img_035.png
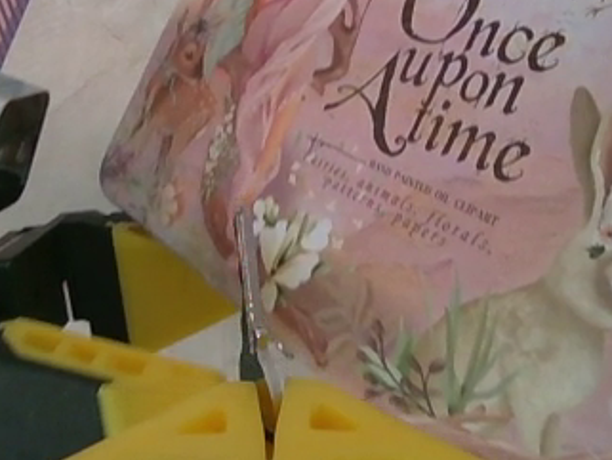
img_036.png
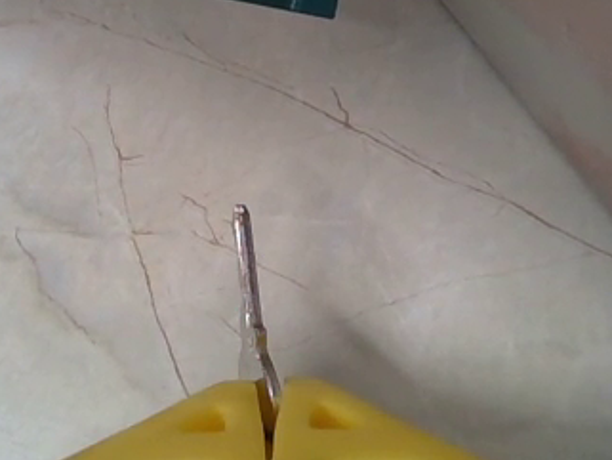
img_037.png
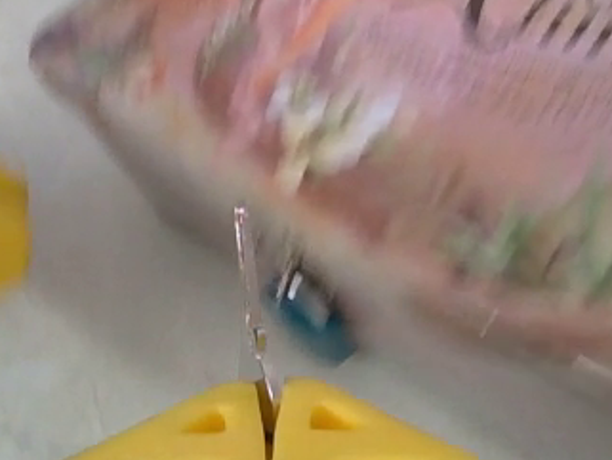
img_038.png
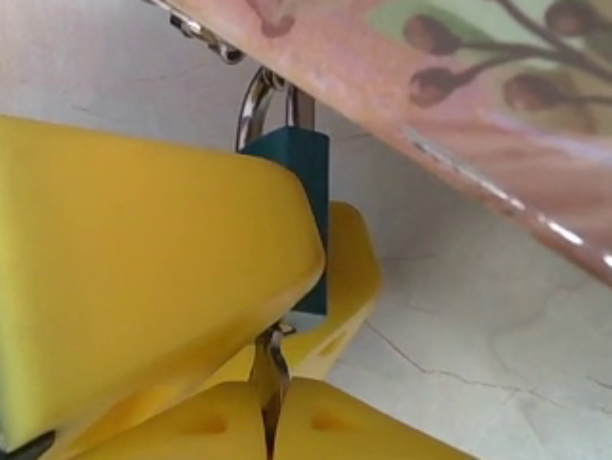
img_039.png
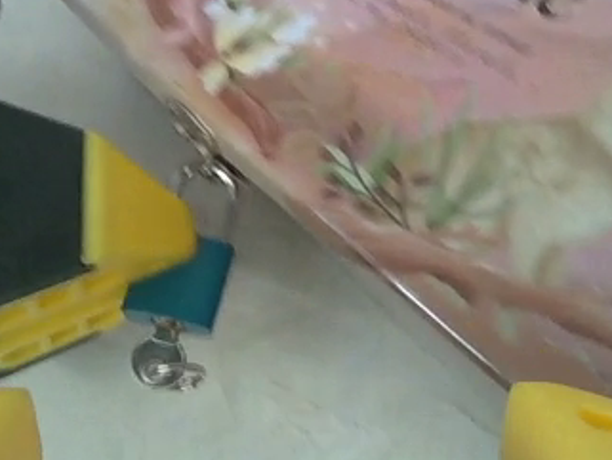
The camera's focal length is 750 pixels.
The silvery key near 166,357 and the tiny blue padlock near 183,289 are 5.3 centimetres apart.
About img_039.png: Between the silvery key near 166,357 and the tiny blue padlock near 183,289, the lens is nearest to the tiny blue padlock.
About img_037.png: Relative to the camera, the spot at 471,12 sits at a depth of 18.3 centimetres.
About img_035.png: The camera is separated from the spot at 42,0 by 62.7 centimetres.
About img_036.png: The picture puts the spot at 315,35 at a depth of 13.3 centimetres.
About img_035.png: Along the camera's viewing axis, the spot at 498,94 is 19.1 centimetres out.
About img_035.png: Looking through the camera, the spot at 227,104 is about 26.5 centimetres away.
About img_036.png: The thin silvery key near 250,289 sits 11.6 centimetres from the camera.
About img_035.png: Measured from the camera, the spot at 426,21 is 21.2 centimetres away.
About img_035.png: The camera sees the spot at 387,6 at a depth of 22.4 centimetres.
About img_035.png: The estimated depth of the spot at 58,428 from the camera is 18.5 centimetres.
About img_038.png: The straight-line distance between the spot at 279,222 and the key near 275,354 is 2.2 centimetres.
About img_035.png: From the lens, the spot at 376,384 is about 19.6 centimetres away.
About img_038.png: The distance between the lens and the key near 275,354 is 9.9 centimetres.
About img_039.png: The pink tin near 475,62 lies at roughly 16.6 centimetres from the camera.
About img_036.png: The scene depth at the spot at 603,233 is 11.2 centimetres.
